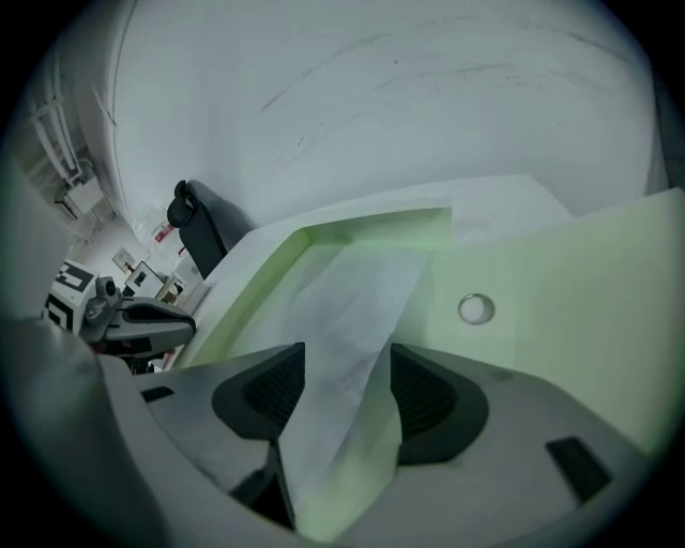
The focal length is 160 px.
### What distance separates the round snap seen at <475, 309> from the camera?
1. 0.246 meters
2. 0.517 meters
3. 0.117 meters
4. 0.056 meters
3

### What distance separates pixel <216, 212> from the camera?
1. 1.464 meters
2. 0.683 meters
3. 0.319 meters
2

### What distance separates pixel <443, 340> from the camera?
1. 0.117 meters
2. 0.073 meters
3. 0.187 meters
1

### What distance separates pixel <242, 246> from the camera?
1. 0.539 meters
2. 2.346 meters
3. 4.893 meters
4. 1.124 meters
1

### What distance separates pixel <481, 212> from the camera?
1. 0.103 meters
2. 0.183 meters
2

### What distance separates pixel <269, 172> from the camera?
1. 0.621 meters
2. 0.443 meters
2

